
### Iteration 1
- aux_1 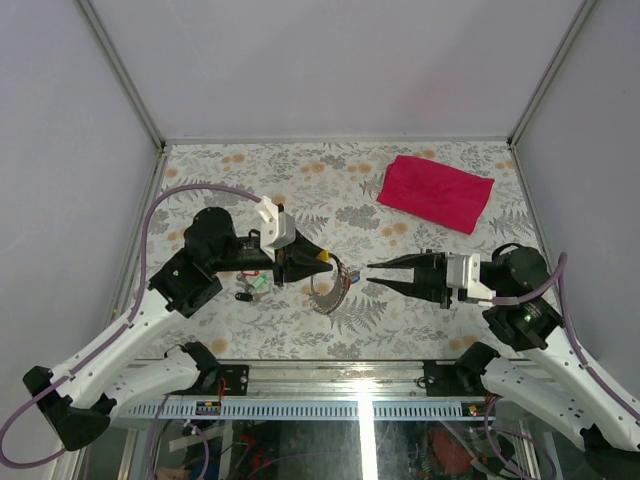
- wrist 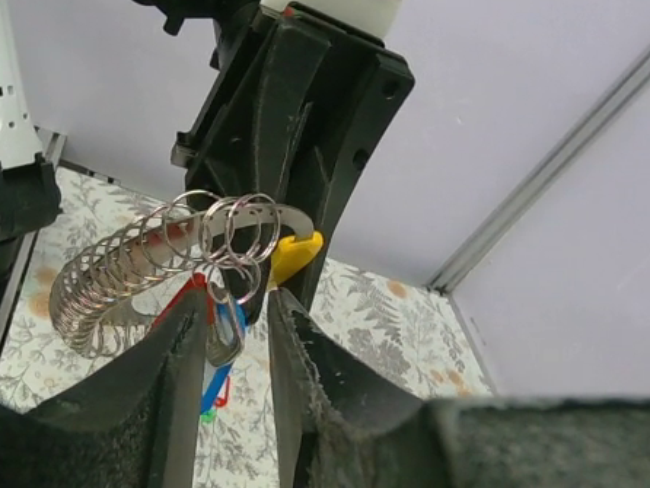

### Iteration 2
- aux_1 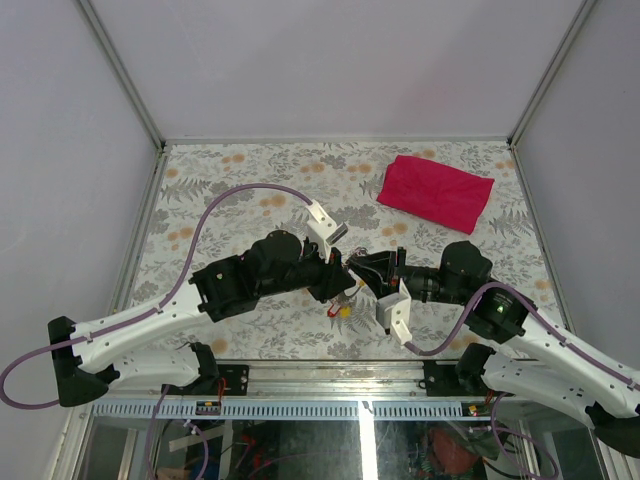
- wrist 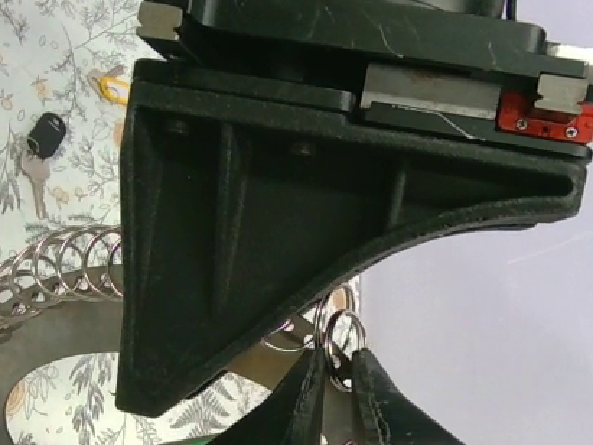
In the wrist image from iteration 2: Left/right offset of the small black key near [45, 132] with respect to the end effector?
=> 23.4 cm to the left.
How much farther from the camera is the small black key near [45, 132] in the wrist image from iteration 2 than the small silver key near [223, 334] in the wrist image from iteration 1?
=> 26.6 cm.
